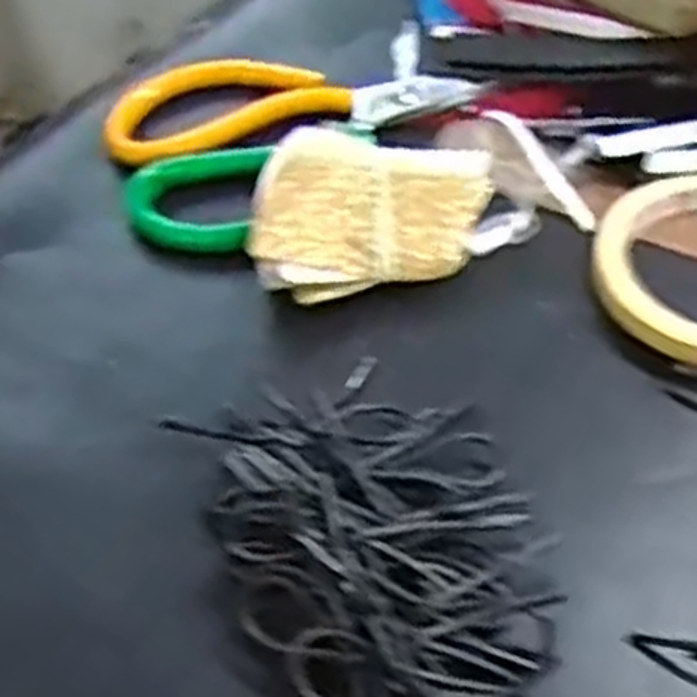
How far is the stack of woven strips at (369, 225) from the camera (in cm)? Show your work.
Endpoints: (251, 200), (490, 199)
Actual span ≈ 8.9 cm
Span in pixels = √((490 − 251)² + (200 − 199)²) = 239 px
Focal length ≈ 1150 px
Depth = focal length × actual span / span in pixels = 1150 × 8.9 / 239 = 42.8 cm
